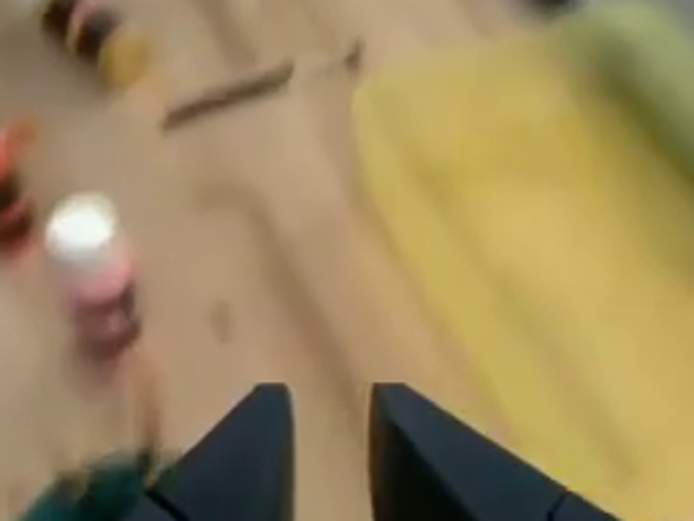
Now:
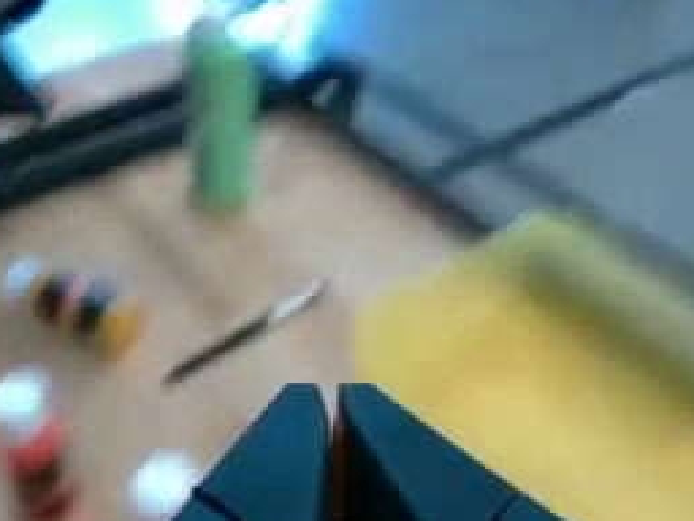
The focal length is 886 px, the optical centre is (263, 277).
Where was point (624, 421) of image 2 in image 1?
[657, 259]
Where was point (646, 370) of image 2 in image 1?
out of view
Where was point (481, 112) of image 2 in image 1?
out of view
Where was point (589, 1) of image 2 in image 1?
out of view
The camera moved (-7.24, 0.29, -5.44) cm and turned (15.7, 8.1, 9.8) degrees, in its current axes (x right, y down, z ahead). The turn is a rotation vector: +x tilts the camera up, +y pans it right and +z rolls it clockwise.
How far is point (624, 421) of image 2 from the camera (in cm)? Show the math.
In image 1: (657, 259)
Lens distortion: small
Corrected for the turn = (657, 259) rotated by (-15.7, -8.1, -9.8) degrees = (534, 445)
Parallax in x = 534 − 624 = -90 px
Pixels from centre = 534 − 263 = 271 px
Depth = (focal length × move right − pixels from centre × move ahead) / parallax = (886 × (-7.24) − 271 × (-5.44)) / (-90) = (-6414.64 − (-1474.24)) / (-90) = -4940.4 / (-90) = 54.9 cm
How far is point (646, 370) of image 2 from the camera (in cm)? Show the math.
In image 1: out of view, so can't triangulate
Estimated depth ≈ 57.6 cm
